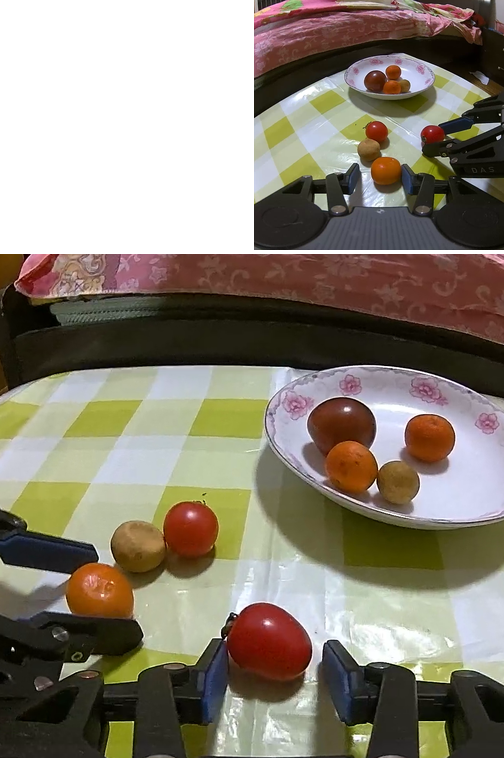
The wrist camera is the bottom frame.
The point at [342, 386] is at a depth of 29.5 centimetres.
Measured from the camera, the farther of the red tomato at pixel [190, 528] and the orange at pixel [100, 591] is the red tomato.
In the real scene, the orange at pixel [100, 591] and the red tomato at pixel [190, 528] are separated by 5.4 centimetres, point to point.
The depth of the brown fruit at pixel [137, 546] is 18.8 centimetres.
